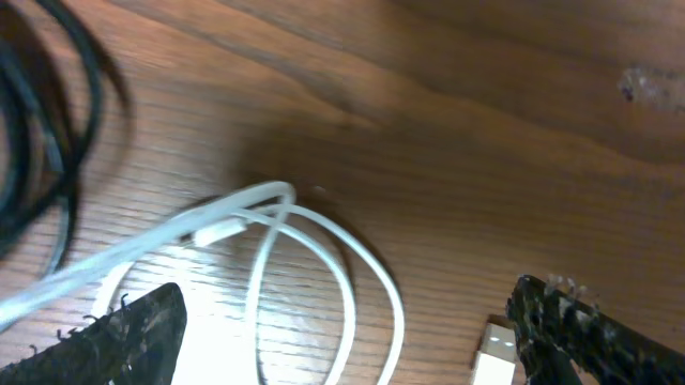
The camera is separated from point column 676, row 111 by 6.1 inches.
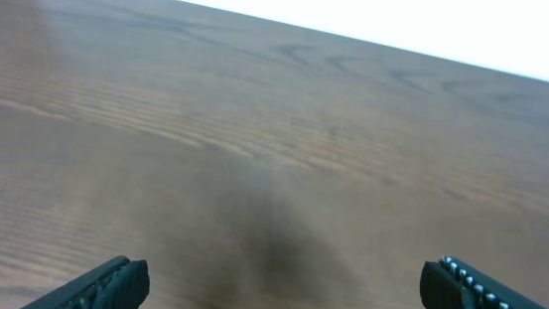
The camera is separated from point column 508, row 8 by 21.2 inches.
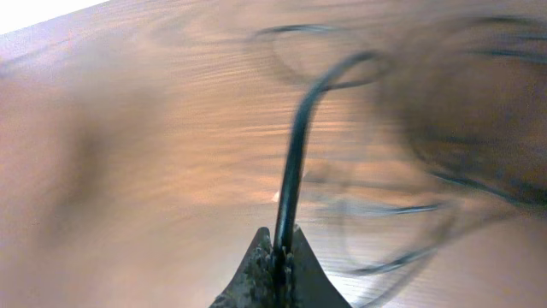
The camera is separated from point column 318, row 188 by 10.9 inches.
